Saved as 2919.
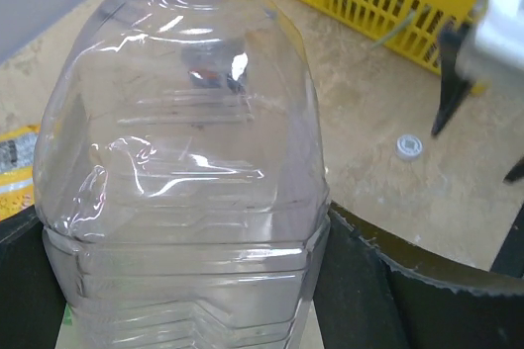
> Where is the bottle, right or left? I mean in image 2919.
left
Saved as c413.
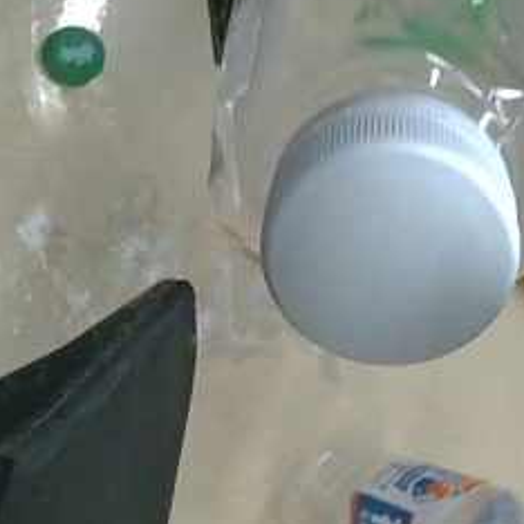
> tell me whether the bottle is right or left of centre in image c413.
right
